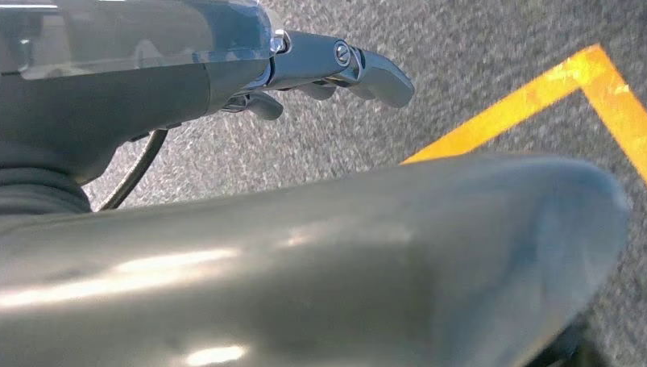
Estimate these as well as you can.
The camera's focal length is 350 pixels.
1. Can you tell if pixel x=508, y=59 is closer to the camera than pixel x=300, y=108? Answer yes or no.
Yes.
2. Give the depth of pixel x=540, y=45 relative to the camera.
0.189 m.
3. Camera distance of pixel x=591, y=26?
0.178 m.
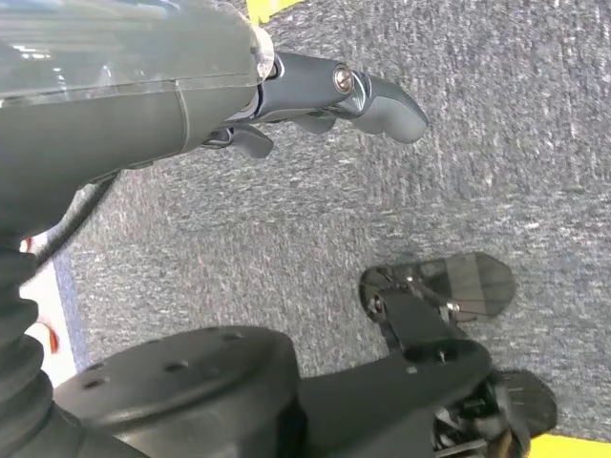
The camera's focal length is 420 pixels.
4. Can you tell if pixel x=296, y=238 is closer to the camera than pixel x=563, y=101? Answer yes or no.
No.
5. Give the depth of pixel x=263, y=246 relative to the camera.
0.300 m.
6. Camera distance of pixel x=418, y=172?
0.227 m.
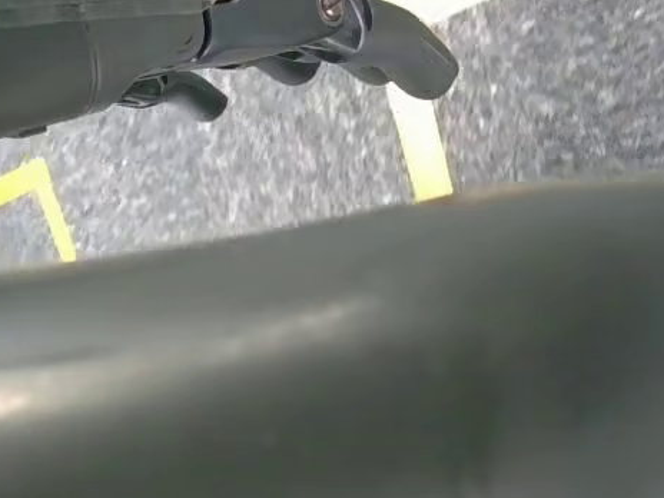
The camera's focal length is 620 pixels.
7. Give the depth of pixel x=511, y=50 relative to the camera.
0.207 m.
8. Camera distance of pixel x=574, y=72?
0.199 m.
